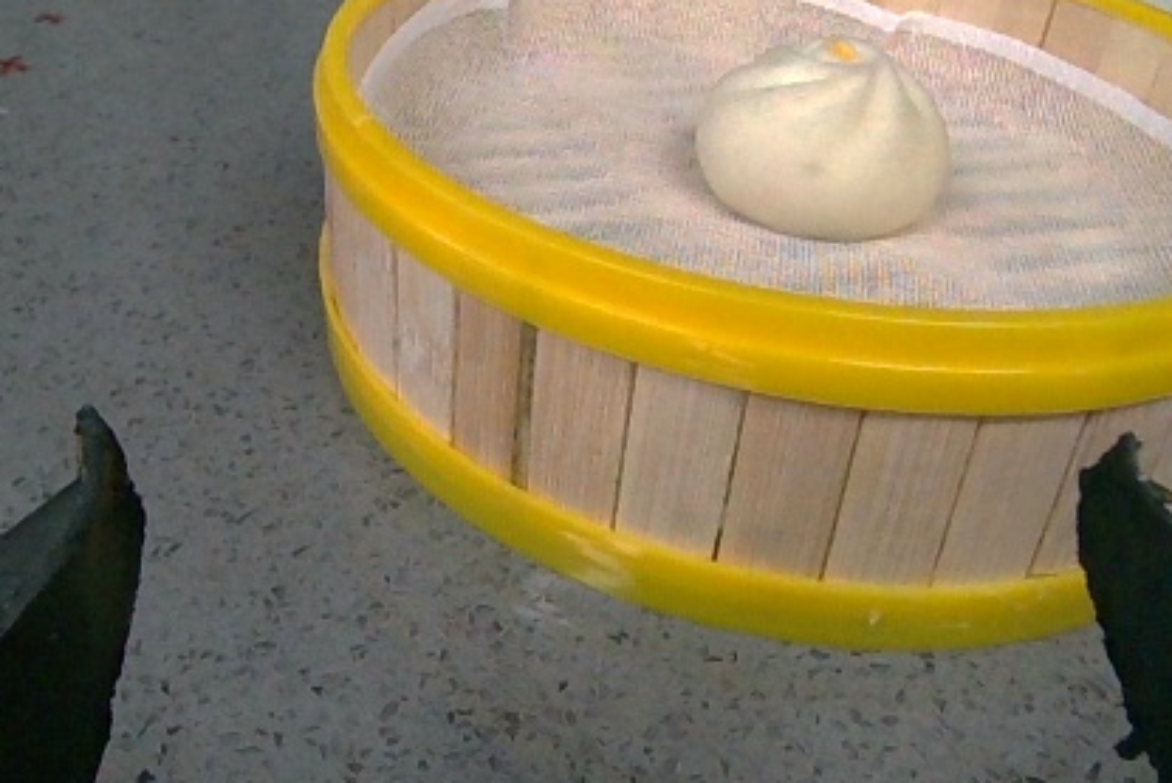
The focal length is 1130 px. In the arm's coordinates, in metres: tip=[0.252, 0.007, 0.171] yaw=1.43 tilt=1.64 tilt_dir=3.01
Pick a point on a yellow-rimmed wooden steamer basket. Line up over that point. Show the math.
Yellow-rimmed wooden steamer basket: pixel (727, 431)
Where the gripper would land: below the picture
Offset right in the picture ≈ 0.028 m
Offset up in the picture ≈ 0.065 m
Picture right, in the arm's axes = (cos(yaw), sin(yaw)) = (cos(1.43), sin(1.43)) = (0.140, 0.990)
Picture up, in the arm's axes = (-sin(yaw), cos(yaw)) = (-0.990, 0.140)
Move = offset right · picture right + offset up · picture up = 0.028 · (0.140, 0.990) + 0.065 · (-0.990, 0.140) = (-0.060, 0.037) m
Target = tip + move = (0.252, 0.007) + (-0.060, 0.037) = (0.192, 0.044) m
Length of the move = √((-0.060)² + 0.037²) = 0.070 m
Lined up before the move (within 0.02 m)? 0.070 ≥ 0.02, so no
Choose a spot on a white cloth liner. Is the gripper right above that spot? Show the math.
White cloth liner: pixel (529, 108)
Where the gripper would land: below the picture
Offset right in the picture ≈ 0.000 m
Offset up in the picture ≈ 0.214 m
Picture right, in the arm's axes = (cos(yaw), sin(yaw)) = (cos(1.43), sin(1.43)) = (0.140, 0.990)
Picture up, in the arm's axes = (-sin(yaw), cos(yaw)) = (-0.990, 0.140)
Move = offset right · picture right + offset up · picture up = 0.000 · (0.140, 0.990) + 0.214 · (-0.990, 0.140) = (-0.212, 0.030) m
Target = tip + move = (0.252, 0.007) + (-0.212, 0.030) = (0.040, 0.037) m
Length of the move = √((-0.212)² + 0.030²) = 0.214 m
Lined up (within 0.02 m)? 0.214 ≥ 0.02, so no
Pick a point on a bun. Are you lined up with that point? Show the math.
Bun: pixel (823, 137)
Where the gripper would land: below the picture
Offset right in the picture ≈ 0.063 m
Offset up in the picture ≈ 0.154 m
Picture right, in the arm's axes = (cos(yaw), sin(yaw)) = (cos(1.43), sin(1.43)) = (0.140, 0.990)
Picture up, in the arm's axes = (-sin(yaw), cos(yaw)) = (-0.990, 0.140)
Move = offset right · picture right + offset up · picture up = 0.063 · (0.140, 0.990) + 0.154 · (-0.990, 0.140) = (-0.144, 0.084) m
Target = tip + move = (0.252, 0.007) + (-0.144, 0.084) = (0.108, 0.091) m
Length of the move = √((-0.144)² + 0.084²) = 0.167 m
Lined up (within 0.02 m)? 0.167 ≥ 0.02, so no
